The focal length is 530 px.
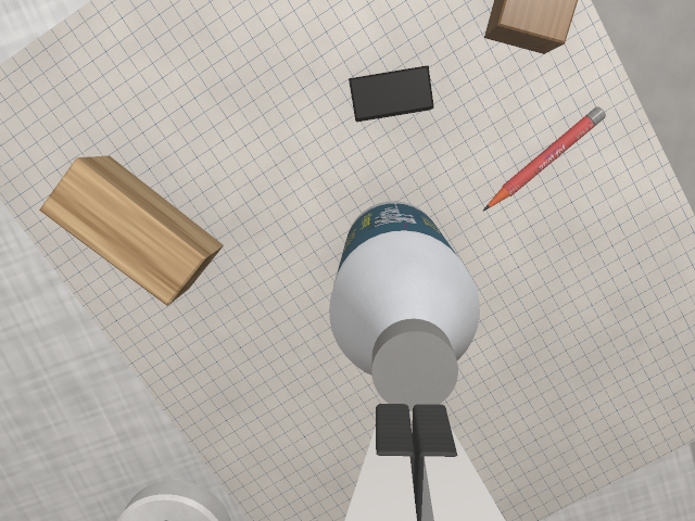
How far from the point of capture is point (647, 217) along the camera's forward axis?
14.85 inches

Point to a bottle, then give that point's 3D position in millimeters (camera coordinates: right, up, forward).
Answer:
(403, 294), at (22, -14, 212)

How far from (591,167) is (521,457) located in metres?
0.23

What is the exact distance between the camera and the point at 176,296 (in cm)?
36.8

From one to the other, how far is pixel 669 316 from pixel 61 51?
0.47 meters

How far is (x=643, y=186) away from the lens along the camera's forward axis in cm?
37.2

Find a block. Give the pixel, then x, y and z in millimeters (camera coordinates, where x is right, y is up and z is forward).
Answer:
[391,93], at (28, 107, 342)

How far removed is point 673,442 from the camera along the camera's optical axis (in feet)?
1.36

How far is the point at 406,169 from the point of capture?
37.8cm

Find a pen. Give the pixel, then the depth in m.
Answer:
(548,155), 0.362 m

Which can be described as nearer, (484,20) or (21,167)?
(484,20)

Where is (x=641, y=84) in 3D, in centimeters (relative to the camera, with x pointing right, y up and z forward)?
(61.7, 37.1, 108.8)

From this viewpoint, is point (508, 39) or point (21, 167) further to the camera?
point (21, 167)

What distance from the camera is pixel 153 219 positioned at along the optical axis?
1.146ft

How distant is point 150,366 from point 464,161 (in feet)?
0.93

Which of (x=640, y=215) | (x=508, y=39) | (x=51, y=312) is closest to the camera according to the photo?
(x=508, y=39)

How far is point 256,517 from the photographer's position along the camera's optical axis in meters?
0.45

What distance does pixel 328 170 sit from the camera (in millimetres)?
381

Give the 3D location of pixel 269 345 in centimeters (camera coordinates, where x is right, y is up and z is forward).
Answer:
(-5.9, -6.5, 41.3)

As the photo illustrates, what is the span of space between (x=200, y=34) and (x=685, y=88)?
1104 millimetres
